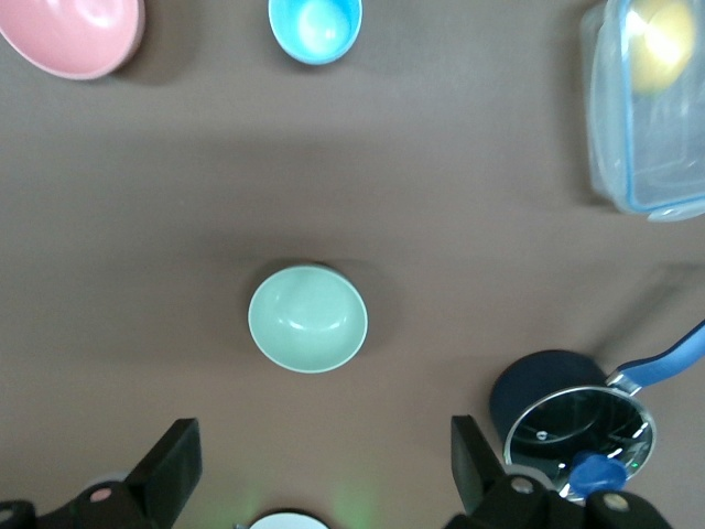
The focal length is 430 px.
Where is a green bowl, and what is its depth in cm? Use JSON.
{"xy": [306, 316], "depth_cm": 53.0}
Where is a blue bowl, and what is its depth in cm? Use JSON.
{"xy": [314, 30], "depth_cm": 41.6}
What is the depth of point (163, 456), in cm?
12.2
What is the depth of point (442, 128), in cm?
45.4
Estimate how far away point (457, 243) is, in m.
0.500
